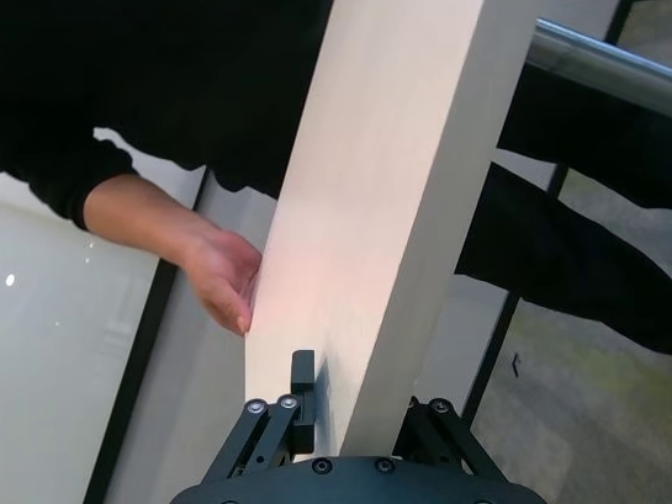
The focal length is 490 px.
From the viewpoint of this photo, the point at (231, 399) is 1397 millimeters away.
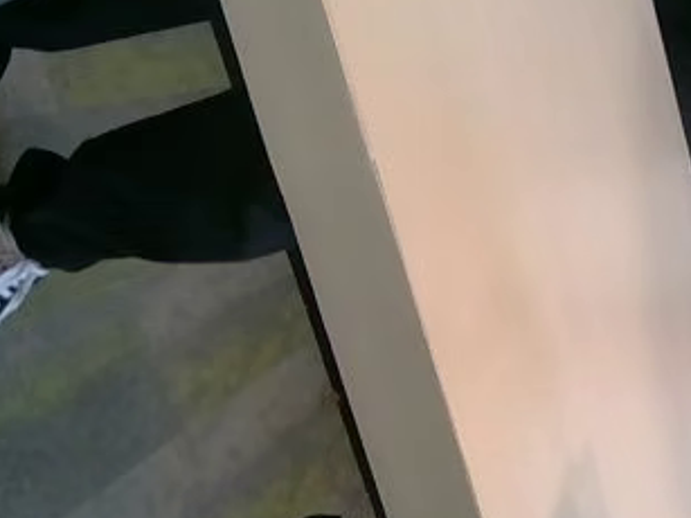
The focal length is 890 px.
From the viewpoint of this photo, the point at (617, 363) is 236 millimeters away.
